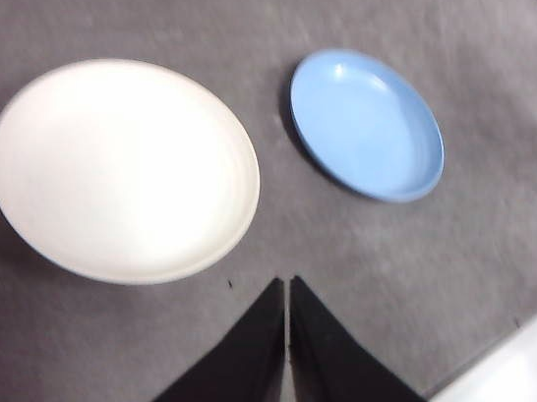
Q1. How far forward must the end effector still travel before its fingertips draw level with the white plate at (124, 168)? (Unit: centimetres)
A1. 24.6 cm.

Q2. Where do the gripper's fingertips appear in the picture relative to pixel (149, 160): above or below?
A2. Below.

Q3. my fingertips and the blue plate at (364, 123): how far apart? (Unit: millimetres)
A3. 423 mm.

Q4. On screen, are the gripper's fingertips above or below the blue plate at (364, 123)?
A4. Below.

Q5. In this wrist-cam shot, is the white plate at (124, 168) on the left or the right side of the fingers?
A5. Left.

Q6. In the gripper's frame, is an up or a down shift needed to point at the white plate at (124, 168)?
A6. Down.

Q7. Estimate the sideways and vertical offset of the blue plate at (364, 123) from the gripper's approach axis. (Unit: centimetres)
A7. 8.9 cm right, 4.6 cm down.

